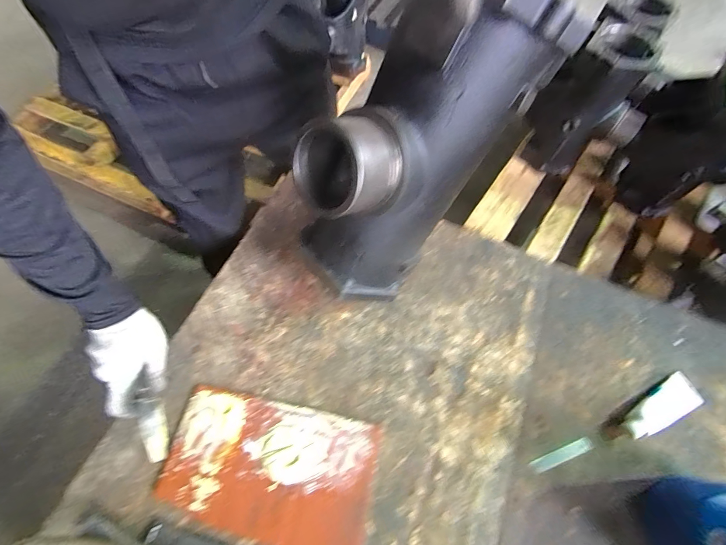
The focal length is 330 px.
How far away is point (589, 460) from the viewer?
19.71 inches

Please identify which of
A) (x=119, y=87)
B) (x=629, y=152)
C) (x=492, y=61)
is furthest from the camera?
(x=629, y=152)

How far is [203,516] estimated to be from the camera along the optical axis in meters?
0.46

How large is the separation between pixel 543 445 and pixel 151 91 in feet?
2.45

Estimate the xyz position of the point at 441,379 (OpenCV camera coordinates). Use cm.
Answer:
(12.9, 17.7, 54.9)

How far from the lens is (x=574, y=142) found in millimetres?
1127

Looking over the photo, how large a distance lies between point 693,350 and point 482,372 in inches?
14.28

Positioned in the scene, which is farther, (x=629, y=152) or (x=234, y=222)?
(x=629, y=152)

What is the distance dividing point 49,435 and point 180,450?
0.80 m

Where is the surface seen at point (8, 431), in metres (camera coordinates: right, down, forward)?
(-0.996, 0.447, 0.941)

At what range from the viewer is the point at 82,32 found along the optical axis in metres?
0.37

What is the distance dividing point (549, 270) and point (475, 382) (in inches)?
10.54

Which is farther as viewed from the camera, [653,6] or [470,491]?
[653,6]

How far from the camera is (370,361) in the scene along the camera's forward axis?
565mm

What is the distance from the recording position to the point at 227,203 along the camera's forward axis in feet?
2.13

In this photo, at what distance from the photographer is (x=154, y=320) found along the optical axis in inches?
16.67

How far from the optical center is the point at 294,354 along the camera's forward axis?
56.2cm

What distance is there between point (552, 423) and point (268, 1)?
733 mm

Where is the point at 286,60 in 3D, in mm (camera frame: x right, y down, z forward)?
(-119, -327, 516)

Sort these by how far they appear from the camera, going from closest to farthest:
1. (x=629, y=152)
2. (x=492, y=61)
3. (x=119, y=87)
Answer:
(x=492, y=61), (x=119, y=87), (x=629, y=152)

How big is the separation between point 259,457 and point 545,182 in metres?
1.30

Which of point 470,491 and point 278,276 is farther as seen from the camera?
point 278,276

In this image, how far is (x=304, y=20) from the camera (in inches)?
19.31
